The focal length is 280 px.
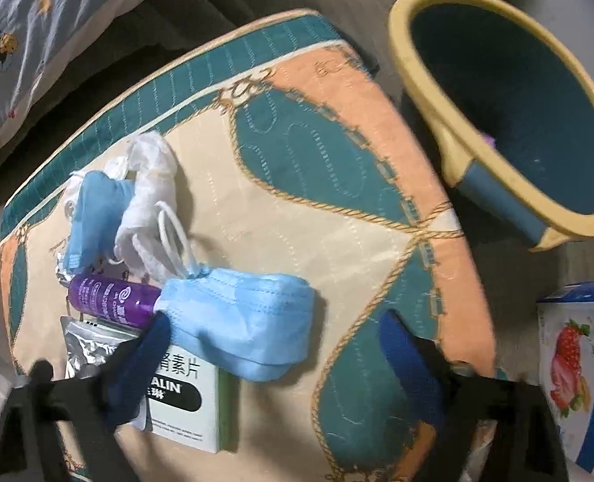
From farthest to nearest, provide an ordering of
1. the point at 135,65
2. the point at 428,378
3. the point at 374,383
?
1. the point at 135,65
2. the point at 374,383
3. the point at 428,378

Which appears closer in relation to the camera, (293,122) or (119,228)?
(119,228)

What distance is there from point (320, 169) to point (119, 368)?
0.148 meters

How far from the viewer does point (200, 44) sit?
375 mm

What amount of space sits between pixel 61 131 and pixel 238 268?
34.39 inches

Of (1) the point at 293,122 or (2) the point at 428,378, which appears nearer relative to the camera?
(2) the point at 428,378

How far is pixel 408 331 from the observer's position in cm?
9.2

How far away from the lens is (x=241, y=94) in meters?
0.186

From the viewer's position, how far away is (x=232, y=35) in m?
0.200

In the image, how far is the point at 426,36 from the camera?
0.186 metres

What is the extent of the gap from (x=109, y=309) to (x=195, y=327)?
7.1 cm

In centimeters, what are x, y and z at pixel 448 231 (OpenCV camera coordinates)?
(9.0, -0.6, 14.4)

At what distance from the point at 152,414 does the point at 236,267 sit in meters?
0.116

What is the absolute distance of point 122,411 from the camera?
0.193 feet

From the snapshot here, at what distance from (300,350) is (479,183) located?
0.429ft

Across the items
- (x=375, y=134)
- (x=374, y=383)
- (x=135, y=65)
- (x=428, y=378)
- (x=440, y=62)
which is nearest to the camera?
(x=428, y=378)

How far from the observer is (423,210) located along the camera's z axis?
0.489 feet

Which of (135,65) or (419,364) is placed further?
(135,65)

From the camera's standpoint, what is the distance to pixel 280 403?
14.4cm

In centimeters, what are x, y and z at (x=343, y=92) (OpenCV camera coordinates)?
(3.4, -10.4, 17.0)

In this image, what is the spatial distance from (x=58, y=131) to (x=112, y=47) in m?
0.494

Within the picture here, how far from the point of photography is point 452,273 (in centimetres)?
14.0

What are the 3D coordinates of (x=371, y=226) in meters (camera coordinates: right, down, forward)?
(0.043, -0.008, 0.154)
